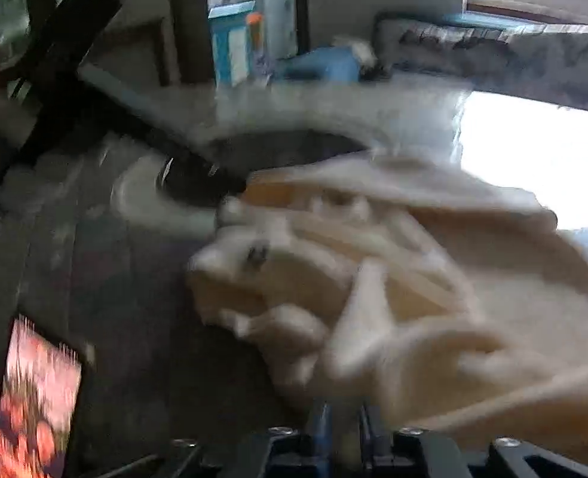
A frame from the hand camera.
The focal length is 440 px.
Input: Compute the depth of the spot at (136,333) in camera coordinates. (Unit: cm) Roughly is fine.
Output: Approximately 27cm.
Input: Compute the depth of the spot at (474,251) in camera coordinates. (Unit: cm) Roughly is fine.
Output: Approximately 29cm.
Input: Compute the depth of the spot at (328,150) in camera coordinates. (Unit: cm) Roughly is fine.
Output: Approximately 50cm.
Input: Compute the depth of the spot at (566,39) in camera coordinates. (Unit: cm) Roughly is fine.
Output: Approximately 147cm.
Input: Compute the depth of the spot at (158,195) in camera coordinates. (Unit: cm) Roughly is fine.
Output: Approximately 44cm.
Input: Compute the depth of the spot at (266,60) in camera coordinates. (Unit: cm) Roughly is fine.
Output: Approximately 402cm.
